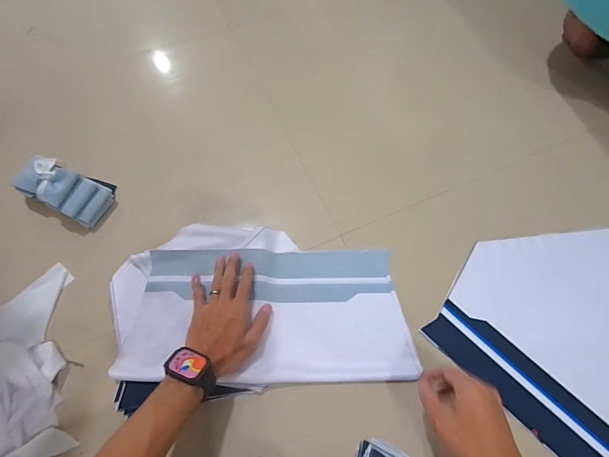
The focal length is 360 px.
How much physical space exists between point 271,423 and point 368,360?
0.535 feet

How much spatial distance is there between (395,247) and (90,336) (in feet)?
2.36

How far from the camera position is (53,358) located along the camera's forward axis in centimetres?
52.1

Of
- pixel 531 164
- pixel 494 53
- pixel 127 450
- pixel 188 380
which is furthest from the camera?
pixel 494 53

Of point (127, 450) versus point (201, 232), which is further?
point (201, 232)

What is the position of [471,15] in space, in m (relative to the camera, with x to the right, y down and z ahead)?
(0.438, -0.558, 0.940)

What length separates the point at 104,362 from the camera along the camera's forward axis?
542 millimetres

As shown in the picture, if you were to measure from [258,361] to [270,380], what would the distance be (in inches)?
1.27

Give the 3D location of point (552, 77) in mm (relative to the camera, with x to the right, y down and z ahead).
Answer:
(535, -325, 776)

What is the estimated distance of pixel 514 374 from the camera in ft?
1.69

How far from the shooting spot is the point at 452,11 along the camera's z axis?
971 millimetres

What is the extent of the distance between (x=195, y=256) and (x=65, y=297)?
0.715 ft

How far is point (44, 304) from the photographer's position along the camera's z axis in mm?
570

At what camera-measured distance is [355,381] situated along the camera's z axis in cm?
52.4

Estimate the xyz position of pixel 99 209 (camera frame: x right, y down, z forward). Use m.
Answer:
(-0.360, -0.033, 0.632)

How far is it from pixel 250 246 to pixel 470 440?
0.39m

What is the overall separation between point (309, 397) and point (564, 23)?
96.1 centimetres

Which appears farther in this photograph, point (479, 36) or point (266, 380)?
point (479, 36)

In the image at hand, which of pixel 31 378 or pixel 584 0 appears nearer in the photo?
pixel 31 378

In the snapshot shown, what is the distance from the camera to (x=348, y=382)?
52.5 centimetres

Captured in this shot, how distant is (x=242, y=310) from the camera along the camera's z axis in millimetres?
513

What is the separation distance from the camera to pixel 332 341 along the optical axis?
54.5 cm

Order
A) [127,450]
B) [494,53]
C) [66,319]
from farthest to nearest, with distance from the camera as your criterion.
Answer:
1. [494,53]
2. [66,319]
3. [127,450]
